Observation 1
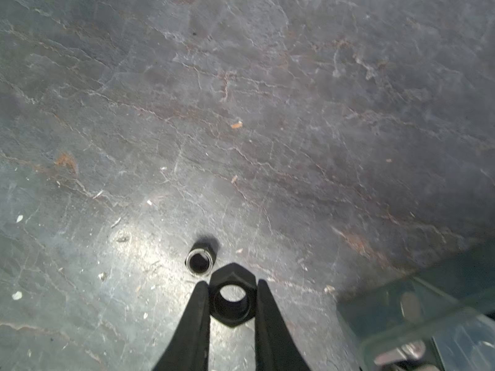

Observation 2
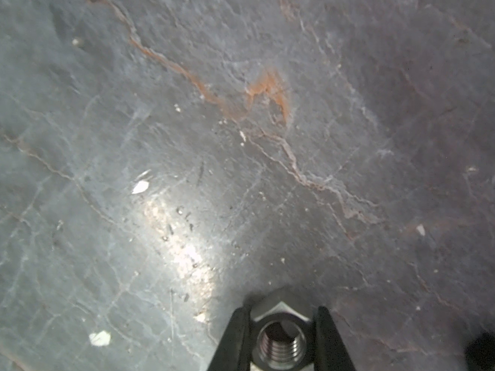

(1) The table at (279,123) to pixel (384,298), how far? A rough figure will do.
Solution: 3 inches.
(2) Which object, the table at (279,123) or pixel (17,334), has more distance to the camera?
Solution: Pixel (17,334).
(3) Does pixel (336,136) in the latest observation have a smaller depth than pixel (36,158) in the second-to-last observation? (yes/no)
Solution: Yes.
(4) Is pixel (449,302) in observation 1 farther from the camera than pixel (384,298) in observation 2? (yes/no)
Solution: Yes.
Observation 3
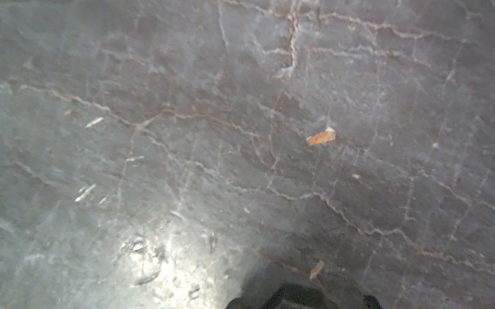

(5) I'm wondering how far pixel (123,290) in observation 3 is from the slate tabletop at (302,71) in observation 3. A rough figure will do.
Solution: 3 inches.
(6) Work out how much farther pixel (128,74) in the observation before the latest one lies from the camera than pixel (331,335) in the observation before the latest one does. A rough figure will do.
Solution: 1 inch.
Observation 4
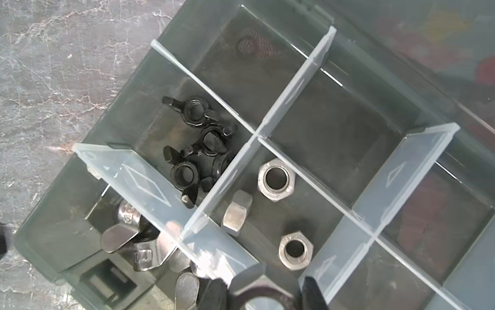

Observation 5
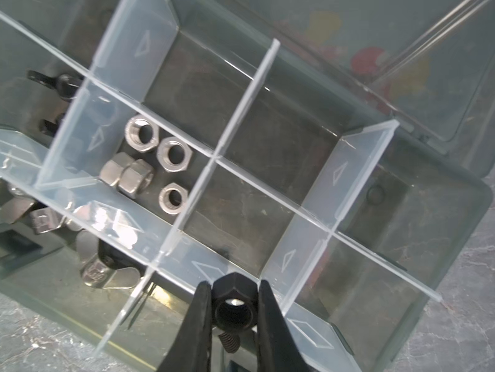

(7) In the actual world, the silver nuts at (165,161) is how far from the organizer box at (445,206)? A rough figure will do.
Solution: 8 inches.
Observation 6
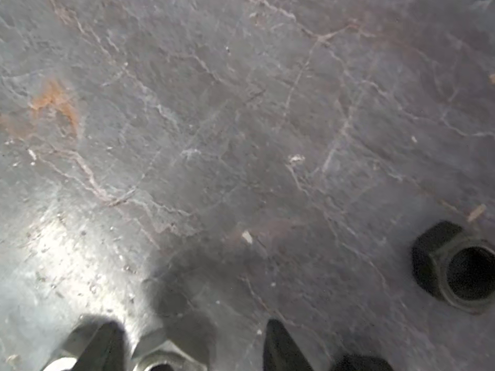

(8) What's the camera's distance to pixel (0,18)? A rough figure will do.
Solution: 4 inches.
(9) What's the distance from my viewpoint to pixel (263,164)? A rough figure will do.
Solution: 5 inches.
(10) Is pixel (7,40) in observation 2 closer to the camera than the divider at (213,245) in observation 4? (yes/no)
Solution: Yes.
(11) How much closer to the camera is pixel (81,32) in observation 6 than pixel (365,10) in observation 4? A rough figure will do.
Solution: 3 inches.
